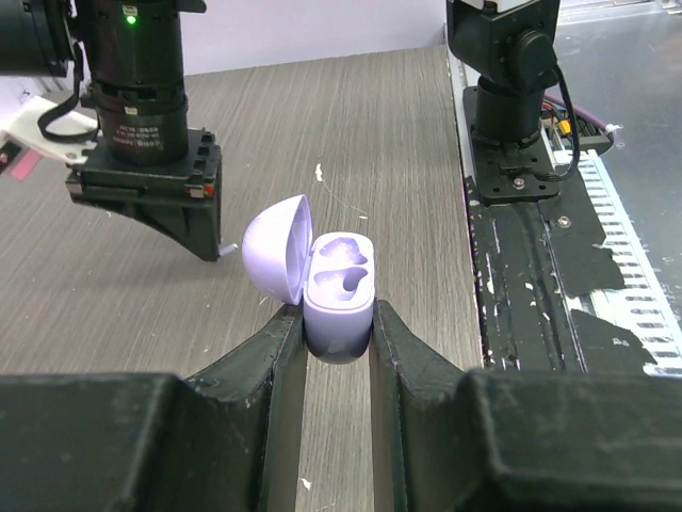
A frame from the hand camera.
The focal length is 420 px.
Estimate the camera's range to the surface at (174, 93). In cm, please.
That's 26.6 cm.

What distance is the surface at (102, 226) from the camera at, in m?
The camera is 0.462 m from the surface at (102, 226).

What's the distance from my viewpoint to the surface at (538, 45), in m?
0.320 m from the camera.

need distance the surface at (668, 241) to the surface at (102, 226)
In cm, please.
The distance is about 54.3 cm.

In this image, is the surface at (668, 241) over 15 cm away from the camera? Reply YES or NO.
YES

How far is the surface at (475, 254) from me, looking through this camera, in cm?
It's 35.2 cm away.

